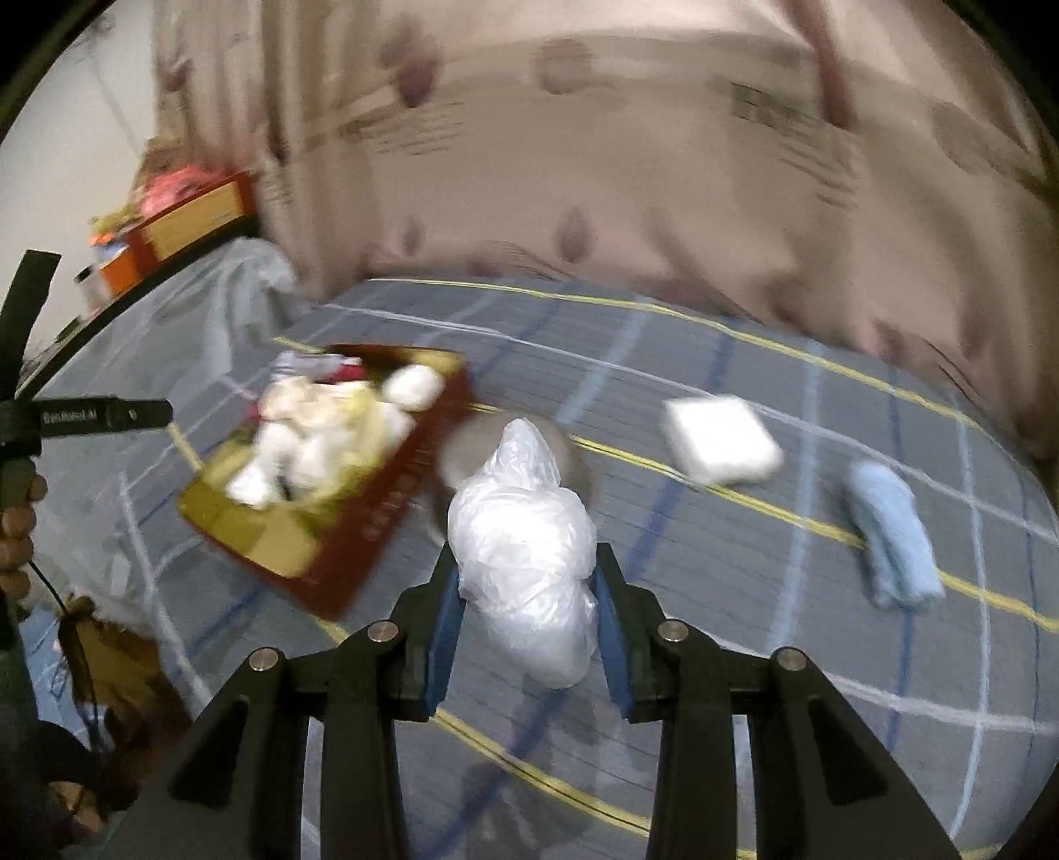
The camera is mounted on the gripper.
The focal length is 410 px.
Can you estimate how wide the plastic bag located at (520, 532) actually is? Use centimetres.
3.9cm
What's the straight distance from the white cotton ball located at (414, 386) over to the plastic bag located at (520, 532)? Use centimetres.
28.0cm
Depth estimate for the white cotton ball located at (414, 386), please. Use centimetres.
35.1cm
